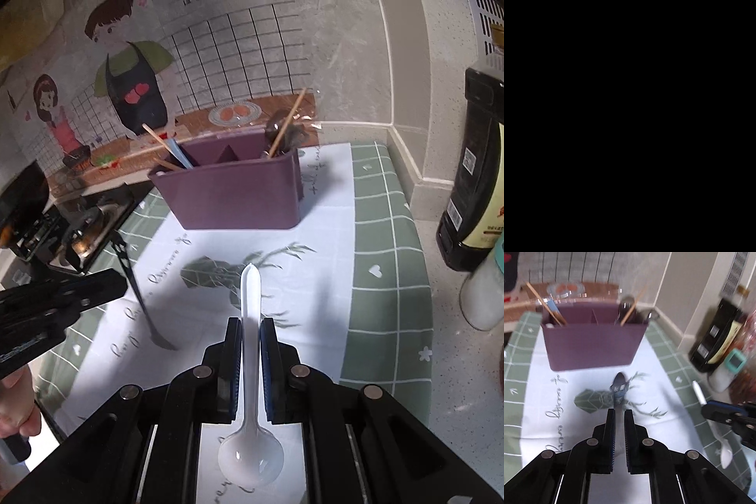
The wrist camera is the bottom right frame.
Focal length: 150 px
The picture puts the point at [504, 353] at a depth of 23.0 cm.
The distance from the camera to the point at [665, 285] minus the distance to the dark metal spoon at [619, 388] comes out to 14.9 cm.
Comparing how far the point at [589, 426] and the point at [579, 351] are from the camera, the farther is the point at [579, 351].
From where the picture was taken, the point at [648, 288] is about 44.1 cm away.
